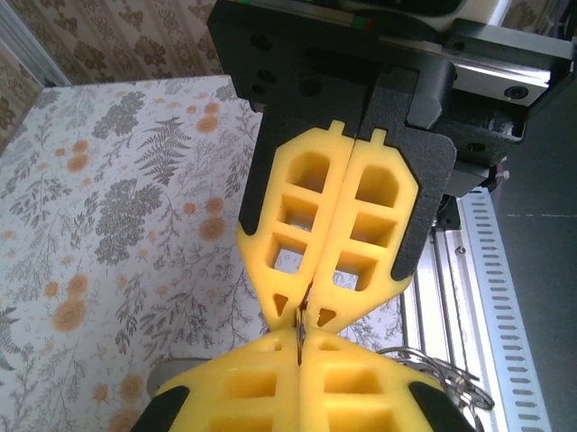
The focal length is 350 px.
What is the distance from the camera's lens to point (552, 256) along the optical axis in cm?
42.7

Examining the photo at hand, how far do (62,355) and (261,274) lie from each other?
1.541 ft

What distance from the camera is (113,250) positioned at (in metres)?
0.512

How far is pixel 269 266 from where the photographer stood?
10.3 centimetres

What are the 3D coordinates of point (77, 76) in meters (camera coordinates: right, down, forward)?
(-0.494, -0.326, 0.804)

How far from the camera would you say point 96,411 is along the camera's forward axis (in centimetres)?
40.1

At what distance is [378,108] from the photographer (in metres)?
0.093

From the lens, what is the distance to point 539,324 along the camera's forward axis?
390 mm

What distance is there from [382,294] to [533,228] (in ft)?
1.489

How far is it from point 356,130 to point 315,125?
0.011 metres

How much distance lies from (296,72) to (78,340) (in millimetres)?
485

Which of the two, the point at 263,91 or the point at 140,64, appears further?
the point at 140,64

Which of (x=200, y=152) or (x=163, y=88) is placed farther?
(x=163, y=88)

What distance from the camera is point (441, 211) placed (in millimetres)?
464

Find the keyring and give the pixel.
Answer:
(300, 336)

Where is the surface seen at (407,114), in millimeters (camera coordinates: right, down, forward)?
(31, -27, 92)

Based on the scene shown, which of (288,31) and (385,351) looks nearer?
(288,31)

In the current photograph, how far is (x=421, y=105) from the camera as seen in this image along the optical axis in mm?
91
